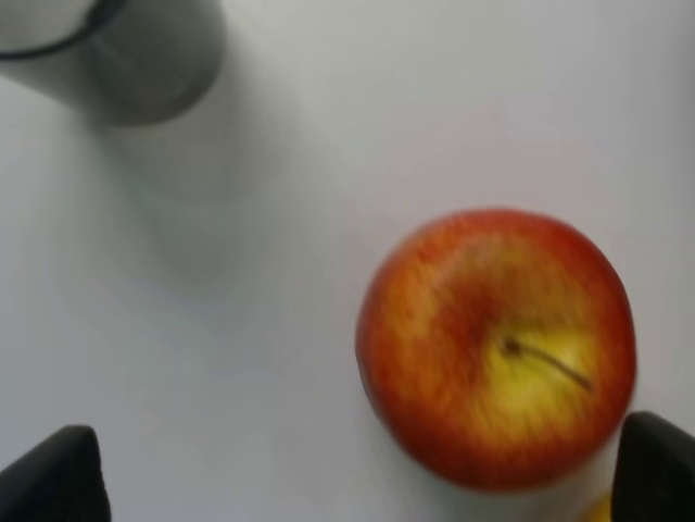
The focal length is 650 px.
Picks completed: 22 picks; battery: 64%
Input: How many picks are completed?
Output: 22 picks have been completed.
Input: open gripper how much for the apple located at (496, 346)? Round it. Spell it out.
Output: seven centimetres
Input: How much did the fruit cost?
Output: Can't tell from the photo
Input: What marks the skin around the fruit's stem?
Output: A yellow patch with reddish streaks
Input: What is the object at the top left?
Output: It is a grey, cup-like container, only partly in view.
